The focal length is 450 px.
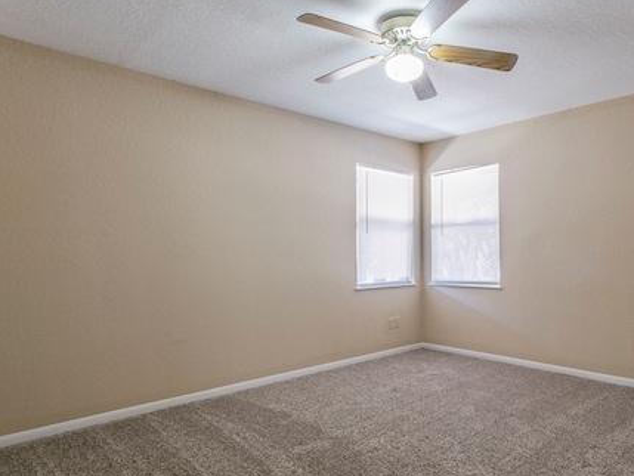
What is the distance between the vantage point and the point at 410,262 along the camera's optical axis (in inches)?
193

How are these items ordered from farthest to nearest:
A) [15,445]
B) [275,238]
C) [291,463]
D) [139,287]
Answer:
[275,238] → [139,287] → [15,445] → [291,463]

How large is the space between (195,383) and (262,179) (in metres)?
1.69

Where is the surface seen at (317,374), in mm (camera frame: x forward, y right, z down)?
(3958, 15, 1218)

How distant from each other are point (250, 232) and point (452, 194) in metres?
2.27

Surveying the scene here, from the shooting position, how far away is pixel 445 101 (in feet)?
11.8

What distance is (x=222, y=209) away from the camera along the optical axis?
12.0ft

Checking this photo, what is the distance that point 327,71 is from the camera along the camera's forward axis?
125 inches

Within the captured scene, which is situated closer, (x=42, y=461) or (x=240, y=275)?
(x=42, y=461)

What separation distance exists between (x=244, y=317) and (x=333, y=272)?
0.97 metres

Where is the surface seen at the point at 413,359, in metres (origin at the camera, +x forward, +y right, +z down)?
(4.34, 0.97, 1.22)

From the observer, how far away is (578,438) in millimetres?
2343

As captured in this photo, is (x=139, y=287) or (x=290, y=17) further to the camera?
(x=139, y=287)

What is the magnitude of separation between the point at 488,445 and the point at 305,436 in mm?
1050

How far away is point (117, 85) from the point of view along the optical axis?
3231mm

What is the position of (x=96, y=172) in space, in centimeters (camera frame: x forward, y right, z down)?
(314, -141, -42)

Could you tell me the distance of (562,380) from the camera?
11.3 feet

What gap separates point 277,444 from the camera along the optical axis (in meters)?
2.53

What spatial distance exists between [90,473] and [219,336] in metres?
1.36

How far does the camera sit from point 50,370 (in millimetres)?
2919

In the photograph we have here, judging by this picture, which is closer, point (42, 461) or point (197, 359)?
point (42, 461)

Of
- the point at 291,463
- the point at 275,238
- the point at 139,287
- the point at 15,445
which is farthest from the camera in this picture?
the point at 275,238

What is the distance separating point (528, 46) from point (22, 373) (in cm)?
358
